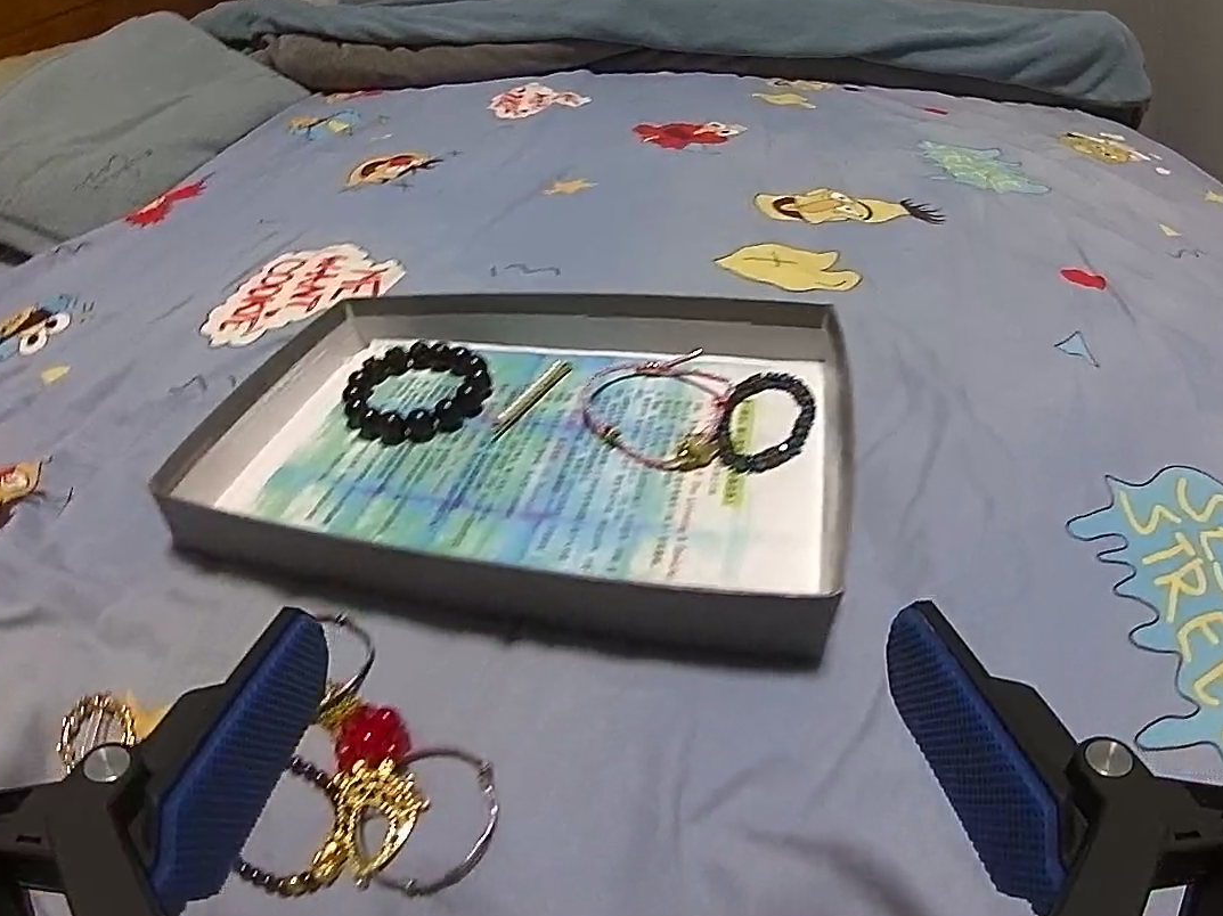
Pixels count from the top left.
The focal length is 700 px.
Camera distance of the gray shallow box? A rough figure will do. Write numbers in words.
two hundred ninety-eight millimetres

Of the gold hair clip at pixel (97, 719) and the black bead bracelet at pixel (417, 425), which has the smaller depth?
the gold hair clip

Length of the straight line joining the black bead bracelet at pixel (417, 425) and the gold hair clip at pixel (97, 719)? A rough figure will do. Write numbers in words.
two hundred seven millimetres

